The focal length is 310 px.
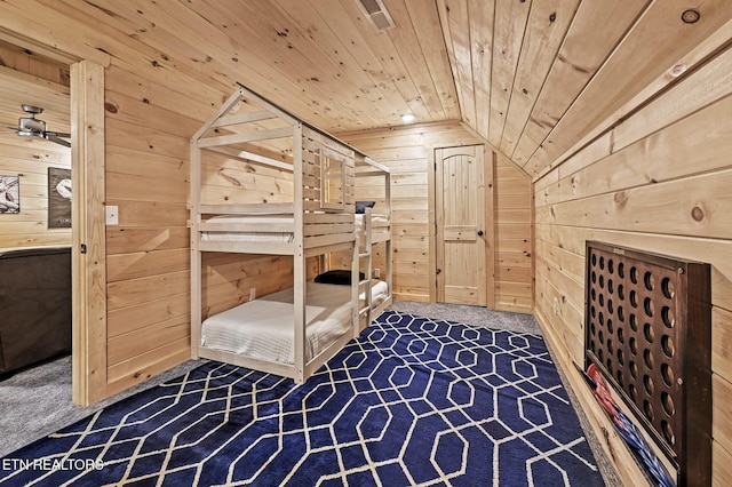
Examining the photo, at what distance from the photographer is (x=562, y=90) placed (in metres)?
1.49

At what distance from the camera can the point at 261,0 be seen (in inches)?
65.0

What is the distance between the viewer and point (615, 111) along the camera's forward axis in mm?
1281

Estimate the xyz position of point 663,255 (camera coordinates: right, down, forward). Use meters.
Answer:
(0.95, 0.04, 0.97)

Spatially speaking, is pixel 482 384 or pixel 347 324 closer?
pixel 482 384

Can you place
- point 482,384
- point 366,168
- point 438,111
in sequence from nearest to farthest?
point 482,384
point 438,111
point 366,168

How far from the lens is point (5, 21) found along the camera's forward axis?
143 centimetres

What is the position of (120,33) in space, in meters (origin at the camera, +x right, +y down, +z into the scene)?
(-1.51, -1.29, 1.88)

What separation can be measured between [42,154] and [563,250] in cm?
537

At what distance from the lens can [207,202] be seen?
255 cm

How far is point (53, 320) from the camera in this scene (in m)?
2.28

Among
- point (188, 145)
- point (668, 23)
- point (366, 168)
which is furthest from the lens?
point (366, 168)

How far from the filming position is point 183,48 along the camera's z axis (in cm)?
211

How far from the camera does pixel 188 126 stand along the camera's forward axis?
2.36m

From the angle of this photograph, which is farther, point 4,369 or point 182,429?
point 4,369

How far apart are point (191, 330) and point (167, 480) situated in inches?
50.4

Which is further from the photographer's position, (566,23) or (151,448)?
(151,448)

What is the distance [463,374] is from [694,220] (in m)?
1.62

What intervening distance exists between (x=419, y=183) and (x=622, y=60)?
2.99 meters

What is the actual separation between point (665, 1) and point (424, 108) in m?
2.79

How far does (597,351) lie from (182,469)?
2010 mm

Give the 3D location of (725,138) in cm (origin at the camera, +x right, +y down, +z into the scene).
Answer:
(86, -25, 73)

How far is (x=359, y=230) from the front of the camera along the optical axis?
115 inches
